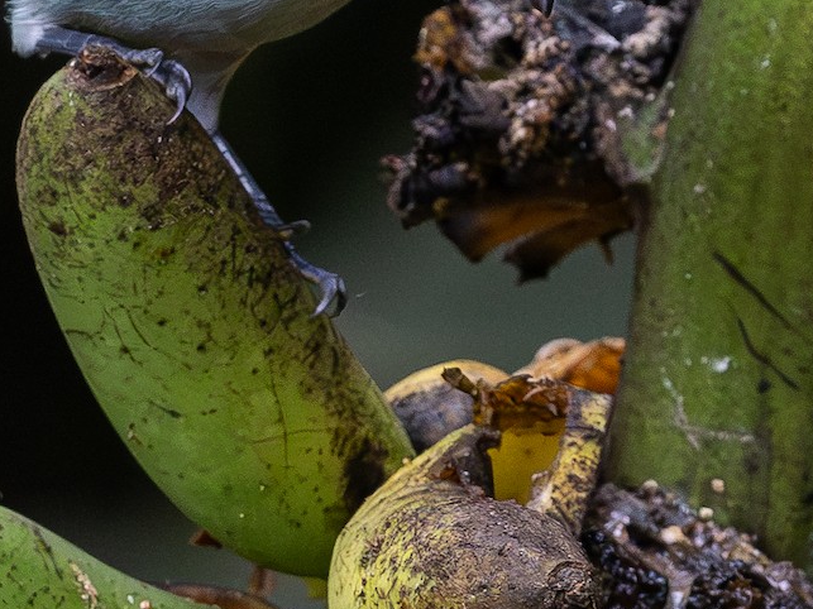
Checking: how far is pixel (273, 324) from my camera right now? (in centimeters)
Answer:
Approximately 40.7 cm
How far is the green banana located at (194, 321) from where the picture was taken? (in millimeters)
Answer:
Approximately 401 mm
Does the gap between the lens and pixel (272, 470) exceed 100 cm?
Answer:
No
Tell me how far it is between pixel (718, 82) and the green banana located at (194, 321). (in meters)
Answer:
Approximately 0.094 m
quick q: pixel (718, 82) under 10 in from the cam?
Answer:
No
